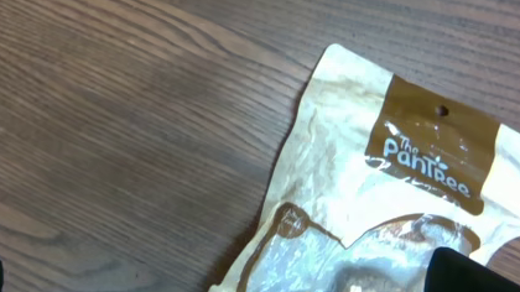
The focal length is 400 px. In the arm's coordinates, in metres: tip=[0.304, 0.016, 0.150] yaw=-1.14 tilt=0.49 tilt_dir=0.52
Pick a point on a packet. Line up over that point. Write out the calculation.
Packet: at (409, 177)
Spot straight below the gripper: (216, 191)
Gap right in the image ≈ 0.105 m
Gap up in the image ≈ 0.013 m
Image right, in the arm's axes = (cos(yaw), sin(yaw)) = (cos(-1.14), sin(-1.14)) = (0.418, -0.909)
Image up, in the arm's axes = (-sin(yaw), cos(yaw)) = (0.909, 0.418)
Move = gap right × image right + gap up × image up = 0.105 × (0.418, -0.909) + 0.013 × (0.909, 0.418) = (0.056, -0.090) m
Target = tip + move = (0.304, 0.016) + (0.056, -0.090) = (0.360, -0.074) m
Distance to move = √(0.056² + (-0.090)²) = 0.106 m
Lined up before moving (within 0.02 m)? 0.106 ≥ 0.02, so no
